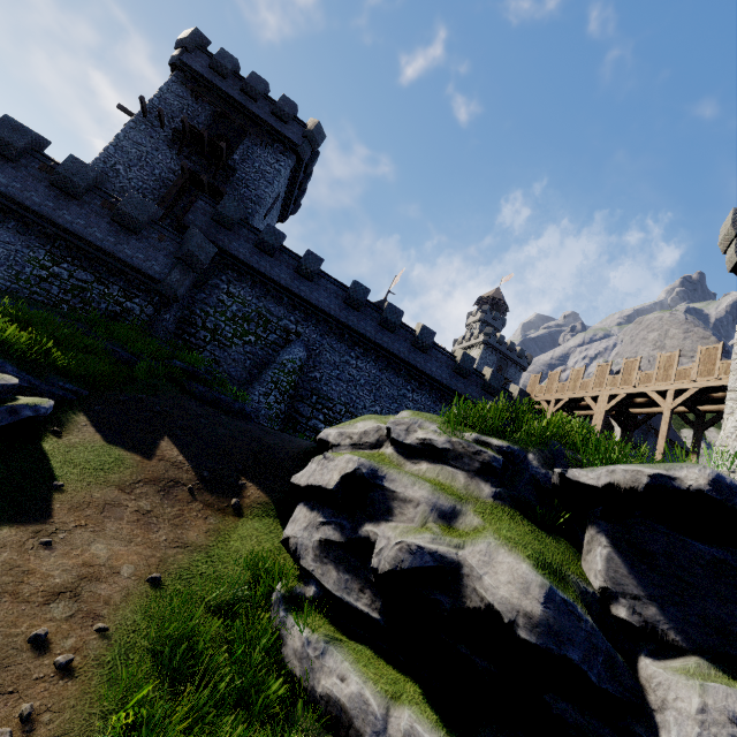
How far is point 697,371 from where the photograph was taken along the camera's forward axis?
19906 mm

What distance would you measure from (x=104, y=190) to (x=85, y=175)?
915mm

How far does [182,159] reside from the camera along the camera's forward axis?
25.8 metres

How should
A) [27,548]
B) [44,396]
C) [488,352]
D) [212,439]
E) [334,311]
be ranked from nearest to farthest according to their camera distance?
[27,548] → [44,396] → [212,439] → [334,311] → [488,352]

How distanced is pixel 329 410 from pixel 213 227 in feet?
46.1

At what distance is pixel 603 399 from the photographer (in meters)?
24.2

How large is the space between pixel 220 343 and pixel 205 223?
772 cm

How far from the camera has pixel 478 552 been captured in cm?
607

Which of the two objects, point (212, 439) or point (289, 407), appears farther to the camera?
point (289, 407)

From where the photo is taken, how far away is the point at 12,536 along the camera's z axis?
6.54m

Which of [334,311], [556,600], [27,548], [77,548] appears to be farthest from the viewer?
[334,311]

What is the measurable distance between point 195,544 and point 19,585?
368 cm

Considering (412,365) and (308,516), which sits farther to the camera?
(412,365)

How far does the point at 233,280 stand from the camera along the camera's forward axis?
79.0 ft

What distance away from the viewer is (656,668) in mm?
4977

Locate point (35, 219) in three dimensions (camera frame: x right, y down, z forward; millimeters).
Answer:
(-16200, -7246, 17906)

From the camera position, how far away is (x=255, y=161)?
27.7 meters

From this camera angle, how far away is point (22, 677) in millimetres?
4836

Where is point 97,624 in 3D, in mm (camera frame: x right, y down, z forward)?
(-4396, 4153, 5973)

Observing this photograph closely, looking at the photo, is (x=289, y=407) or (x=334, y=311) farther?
(x=334, y=311)

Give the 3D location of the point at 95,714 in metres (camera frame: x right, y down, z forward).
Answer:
(-3.66, 4.63, 4.93)

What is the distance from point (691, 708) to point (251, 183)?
104ft

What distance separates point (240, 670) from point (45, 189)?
2289 centimetres
